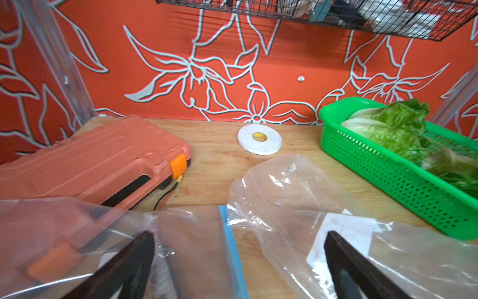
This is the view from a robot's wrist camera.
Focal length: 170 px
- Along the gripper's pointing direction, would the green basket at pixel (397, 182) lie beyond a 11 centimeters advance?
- Yep.
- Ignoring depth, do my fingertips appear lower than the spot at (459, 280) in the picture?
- Nope.
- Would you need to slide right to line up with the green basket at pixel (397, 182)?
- Yep.
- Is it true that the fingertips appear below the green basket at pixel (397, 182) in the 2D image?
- Yep.
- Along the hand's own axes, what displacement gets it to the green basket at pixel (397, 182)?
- Right: 30.7 centimeters, down: 12.3 centimeters and forward: 20.0 centimeters.
